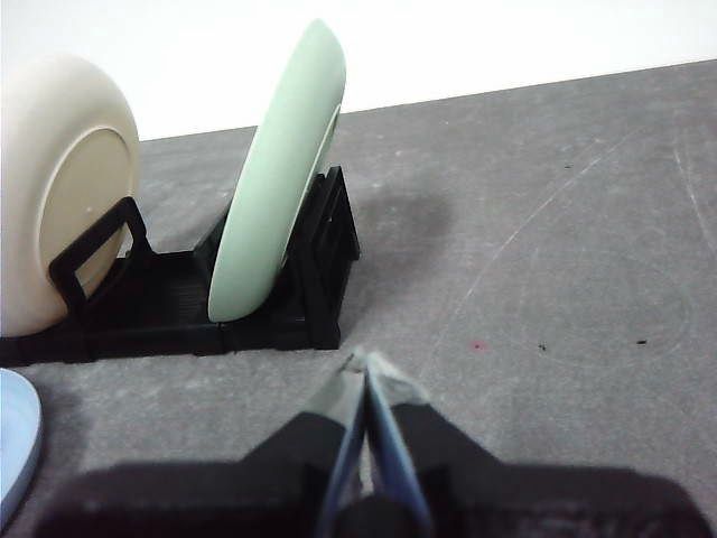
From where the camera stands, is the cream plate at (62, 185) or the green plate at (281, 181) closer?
green plate
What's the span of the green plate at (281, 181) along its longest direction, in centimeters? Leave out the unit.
17.6
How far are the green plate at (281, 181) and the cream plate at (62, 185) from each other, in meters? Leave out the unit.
0.164
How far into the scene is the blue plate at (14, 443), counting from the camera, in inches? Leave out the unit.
11.5
